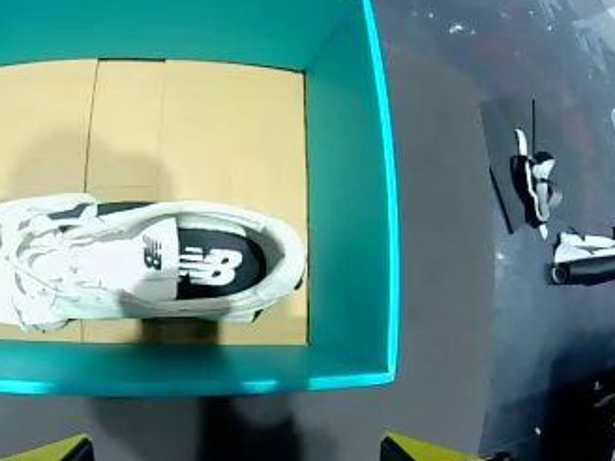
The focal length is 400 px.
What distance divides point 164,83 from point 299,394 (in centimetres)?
33.3

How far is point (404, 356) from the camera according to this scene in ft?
1.38

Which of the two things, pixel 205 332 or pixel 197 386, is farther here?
pixel 205 332

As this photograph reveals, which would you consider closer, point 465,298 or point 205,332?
point 205,332

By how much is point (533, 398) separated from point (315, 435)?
1769mm

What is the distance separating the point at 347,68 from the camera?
0.32 metres

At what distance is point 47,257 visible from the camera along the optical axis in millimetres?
220

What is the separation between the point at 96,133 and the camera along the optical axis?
32.1 centimetres

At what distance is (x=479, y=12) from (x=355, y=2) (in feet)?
7.14

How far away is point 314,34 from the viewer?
0.34 meters

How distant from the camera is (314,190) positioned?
14.91 inches

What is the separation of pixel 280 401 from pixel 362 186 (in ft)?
0.71

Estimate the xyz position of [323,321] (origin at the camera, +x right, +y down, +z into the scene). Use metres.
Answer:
(0.015, 0.080, 0.348)

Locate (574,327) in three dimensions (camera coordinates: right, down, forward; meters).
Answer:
(1.517, 0.436, 1.810)

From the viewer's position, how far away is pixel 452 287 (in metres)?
0.46

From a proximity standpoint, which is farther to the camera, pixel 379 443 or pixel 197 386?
pixel 379 443

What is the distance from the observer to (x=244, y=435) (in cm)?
34.0
